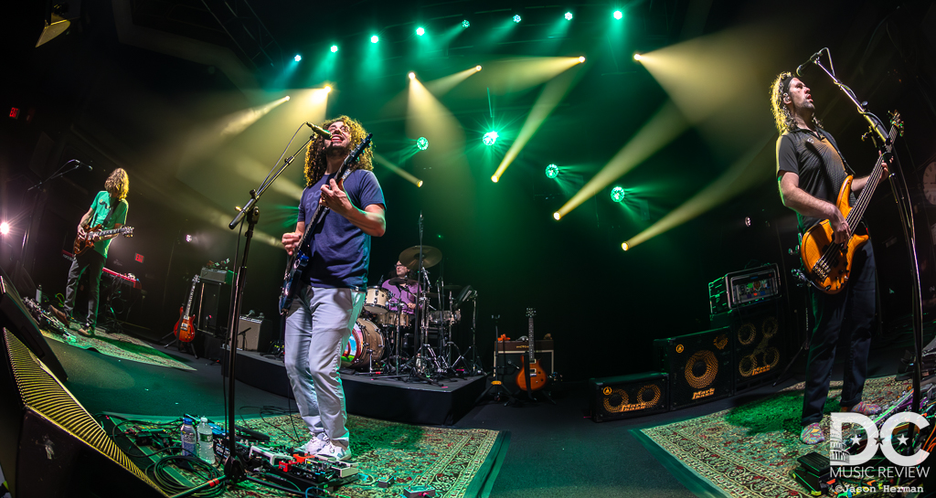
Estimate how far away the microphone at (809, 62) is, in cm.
253.7
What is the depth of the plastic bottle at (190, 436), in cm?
212.3
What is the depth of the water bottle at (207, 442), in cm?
213.9
